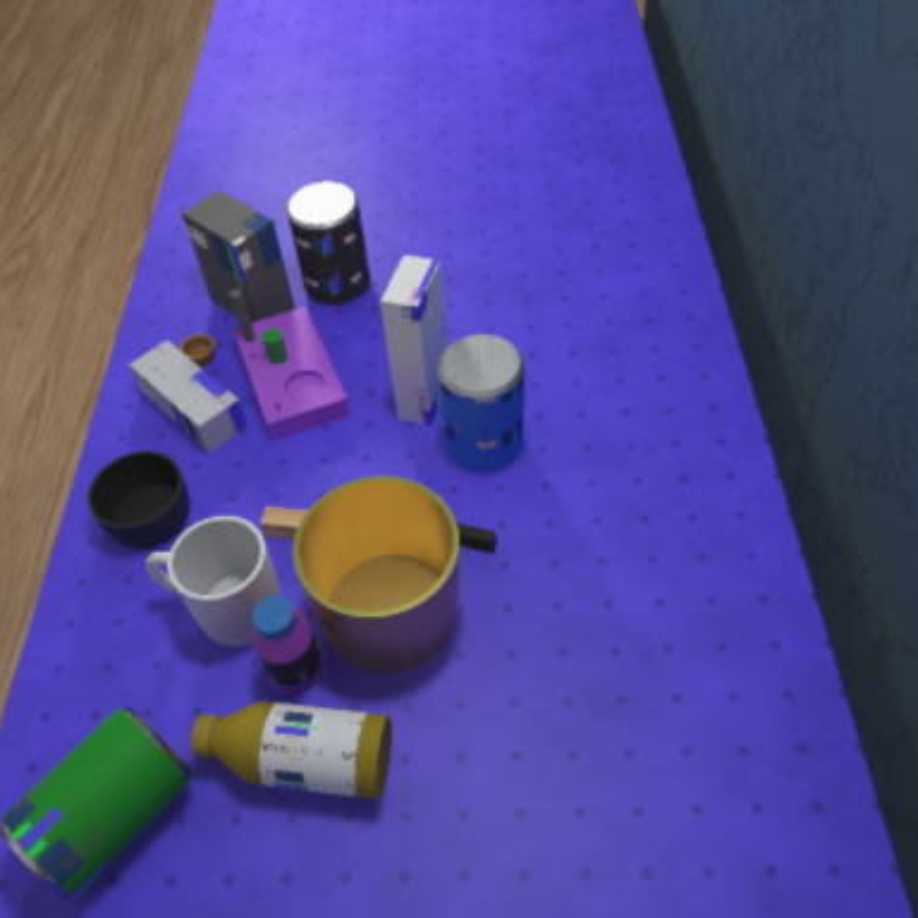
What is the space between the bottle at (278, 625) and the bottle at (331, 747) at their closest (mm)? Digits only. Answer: 22
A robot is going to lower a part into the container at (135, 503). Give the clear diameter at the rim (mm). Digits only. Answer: 78
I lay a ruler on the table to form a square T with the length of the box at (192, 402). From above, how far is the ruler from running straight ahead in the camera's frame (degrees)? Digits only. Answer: 44
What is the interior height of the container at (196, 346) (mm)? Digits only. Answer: 12
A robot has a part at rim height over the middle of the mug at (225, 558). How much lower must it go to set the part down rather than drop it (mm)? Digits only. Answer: 78
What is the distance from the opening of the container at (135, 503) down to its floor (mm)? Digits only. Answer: 42
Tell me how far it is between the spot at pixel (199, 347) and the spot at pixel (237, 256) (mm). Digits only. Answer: 120
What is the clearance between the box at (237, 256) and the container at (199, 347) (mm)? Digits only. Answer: 45
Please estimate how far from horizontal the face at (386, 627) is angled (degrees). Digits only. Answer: 89
